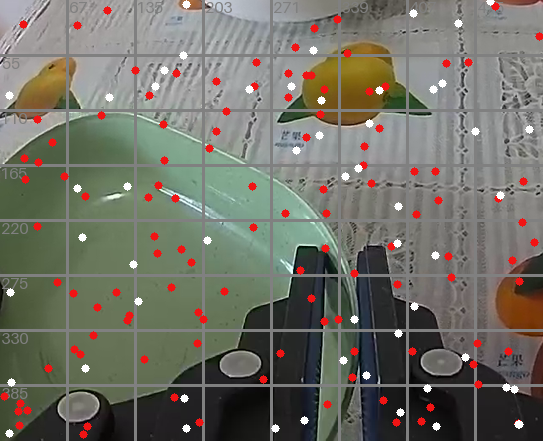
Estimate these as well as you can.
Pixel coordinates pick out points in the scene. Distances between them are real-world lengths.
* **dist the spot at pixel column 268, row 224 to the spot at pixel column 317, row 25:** 25 centimeters.
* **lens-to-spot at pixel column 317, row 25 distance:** 35 centimeters.
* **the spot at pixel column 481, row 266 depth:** 23 centimeters.
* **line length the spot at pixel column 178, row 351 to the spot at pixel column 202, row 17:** 31 centimeters.
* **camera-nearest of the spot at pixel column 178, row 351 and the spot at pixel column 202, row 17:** The spot at pixel column 178, row 351.
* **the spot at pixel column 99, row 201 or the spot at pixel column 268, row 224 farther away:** The spot at pixel column 99, row 201.
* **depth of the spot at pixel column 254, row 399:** 8 centimeters.
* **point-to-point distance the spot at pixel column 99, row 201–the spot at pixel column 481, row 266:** 17 centimeters.
